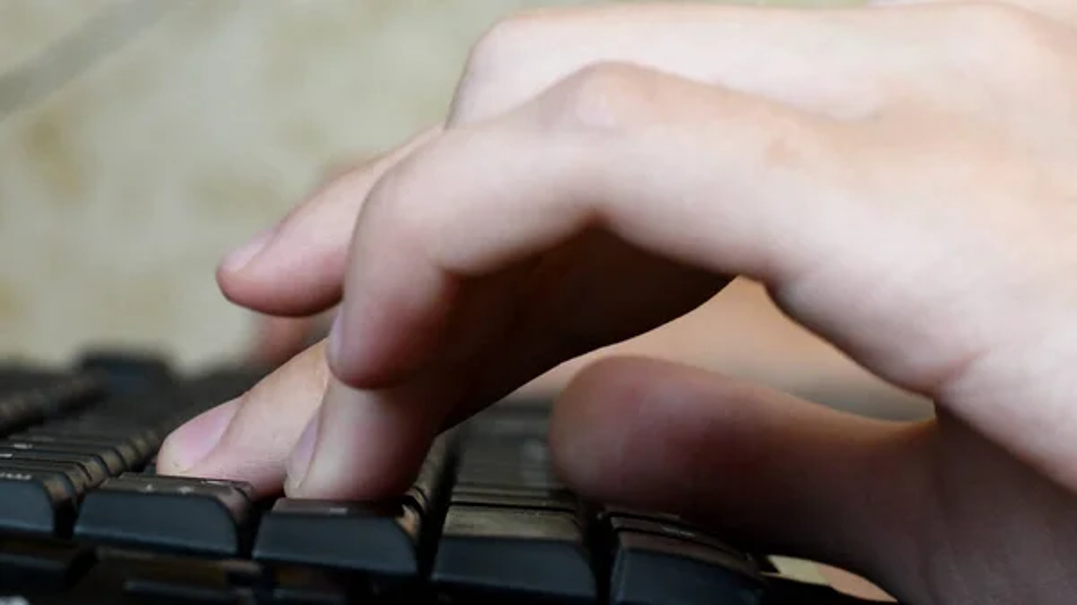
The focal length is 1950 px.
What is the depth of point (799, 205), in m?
0.194
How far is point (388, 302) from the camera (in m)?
0.211
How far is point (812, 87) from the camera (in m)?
0.216
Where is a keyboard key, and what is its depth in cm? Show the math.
Location: (359, 526)
Edge pixels: (255, 555), (440, 505)
Apparent size = √((440 - 255)² + (555 - 505)²) = 192 px
True size ≈ 2.0 cm
Depth = focal length · true size / apparent size = 1950 · 2.0 / 192 = 20.3 cm
